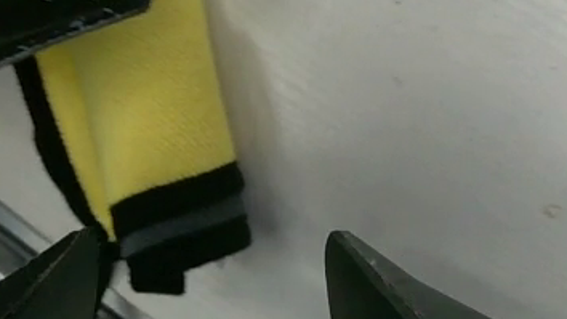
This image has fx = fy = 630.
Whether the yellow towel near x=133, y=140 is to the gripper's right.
no

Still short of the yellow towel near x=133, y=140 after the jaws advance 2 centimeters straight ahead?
yes

